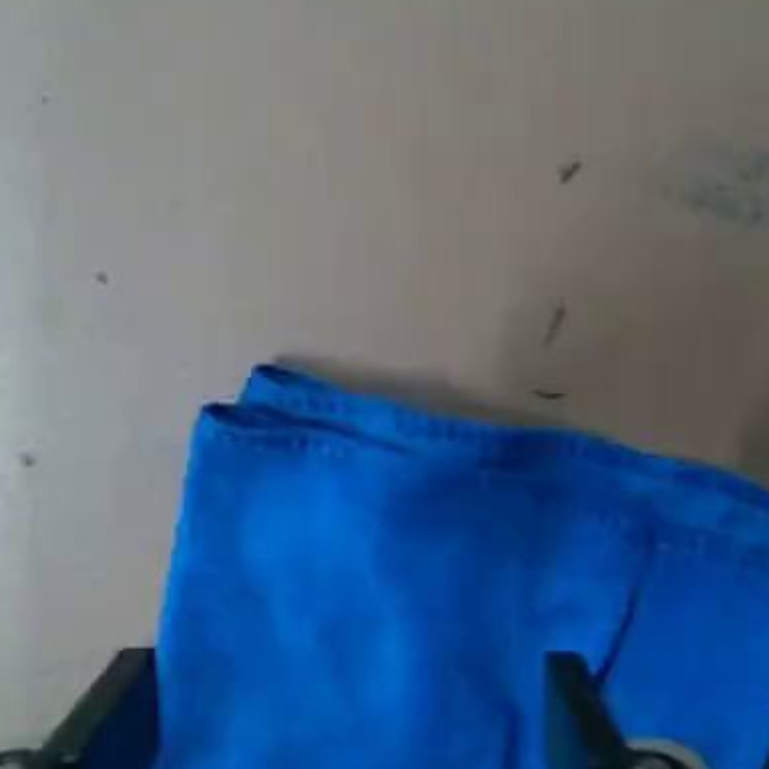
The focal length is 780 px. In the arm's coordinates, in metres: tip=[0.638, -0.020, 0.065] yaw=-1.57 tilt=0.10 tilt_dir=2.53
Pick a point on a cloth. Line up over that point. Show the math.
Cloth: at (384, 563)
Going straight down, the gripper lands at: (375, 574)
Gap right in the image ~ 0.002 m
Gap up in the image ~ 0.003 m
Image right, in the arm's axes = (cos(yaw), sin(yaw)) = (cos(-1.57), sin(-1.57)) = (0.001, -1.000)
Image up, in the arm's axes = (-sin(yaw), cos(yaw)) = (1.000, 0.001)
Move = gap right * image right + gap up * image up = 0.002 * (0.001, -1.000) + 0.003 * (1.000, 0.001) = (0.003, -0.002) m
Target = tip + move = (0.638, -0.020) + (0.003, -0.002) = (0.641, -0.022) m
Length of the move = sqrt(0.003**2 + (-0.002)**2) = 0.004 m
Lined up to begin with (within 0.02 m)? 0.004 < 0.02, so yes
